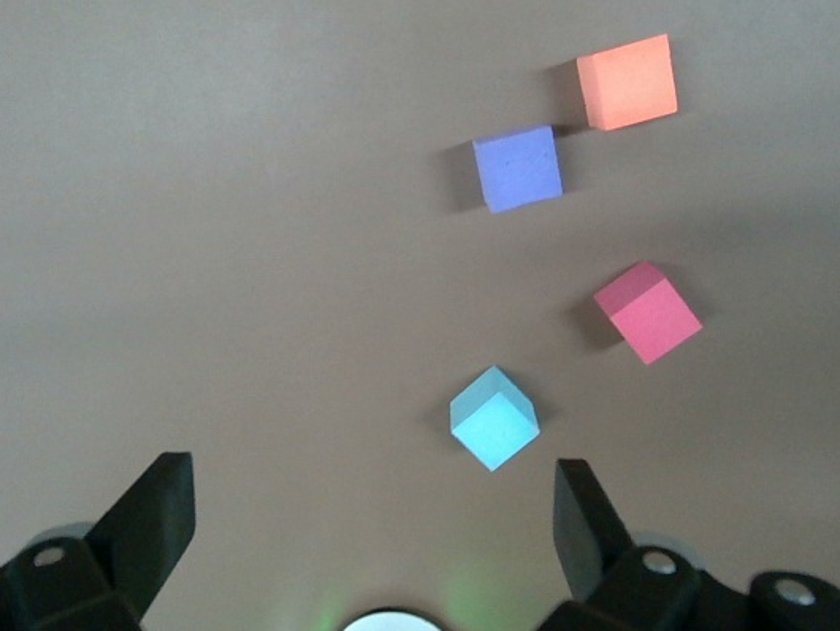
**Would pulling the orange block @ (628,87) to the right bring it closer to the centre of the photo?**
no

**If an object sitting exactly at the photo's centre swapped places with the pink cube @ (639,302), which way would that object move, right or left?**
right

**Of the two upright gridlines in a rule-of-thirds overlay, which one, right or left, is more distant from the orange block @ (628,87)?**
left

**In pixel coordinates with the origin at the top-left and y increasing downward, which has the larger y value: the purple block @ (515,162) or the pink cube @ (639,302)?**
the pink cube

